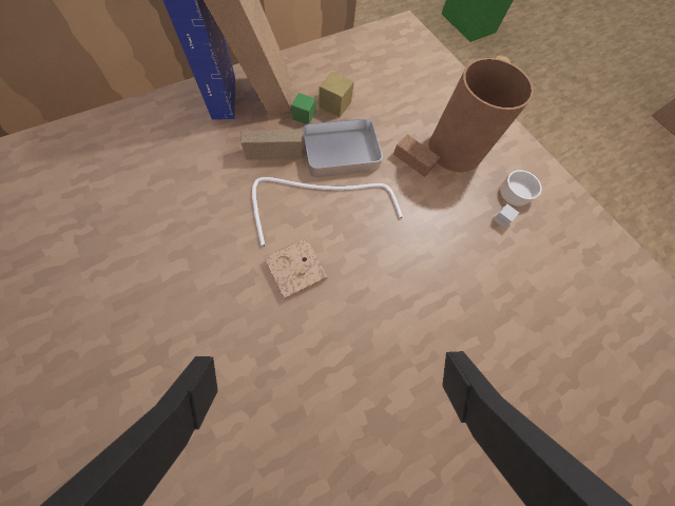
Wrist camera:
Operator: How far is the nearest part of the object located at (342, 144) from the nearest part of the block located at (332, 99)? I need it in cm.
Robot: 3.1 cm
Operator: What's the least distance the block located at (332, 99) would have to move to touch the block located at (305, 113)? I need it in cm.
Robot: 1.5 cm
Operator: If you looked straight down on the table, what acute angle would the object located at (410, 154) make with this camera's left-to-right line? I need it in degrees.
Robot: 41°
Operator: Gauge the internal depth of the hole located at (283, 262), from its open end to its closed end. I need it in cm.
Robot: 0.3 cm
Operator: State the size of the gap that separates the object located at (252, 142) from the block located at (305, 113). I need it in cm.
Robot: 5.1 cm
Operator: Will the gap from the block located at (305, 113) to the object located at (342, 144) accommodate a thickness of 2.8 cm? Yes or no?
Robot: No
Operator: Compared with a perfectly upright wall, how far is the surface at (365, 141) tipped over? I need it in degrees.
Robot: 89°
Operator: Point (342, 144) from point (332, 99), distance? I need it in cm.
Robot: 8.2 cm
